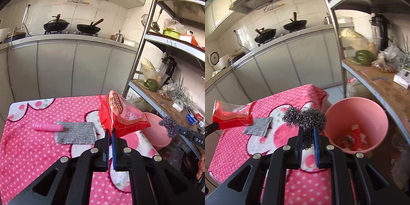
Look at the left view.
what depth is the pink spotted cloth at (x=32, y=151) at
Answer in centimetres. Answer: 19.5cm
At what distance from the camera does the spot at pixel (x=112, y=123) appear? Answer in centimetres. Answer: 11.9cm
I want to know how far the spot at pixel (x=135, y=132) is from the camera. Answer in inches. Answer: 12.7in
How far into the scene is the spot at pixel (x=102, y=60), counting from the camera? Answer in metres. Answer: 1.020m
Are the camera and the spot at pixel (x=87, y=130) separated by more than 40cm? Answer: no
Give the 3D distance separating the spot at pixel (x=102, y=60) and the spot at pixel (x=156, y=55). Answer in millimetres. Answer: 601mm
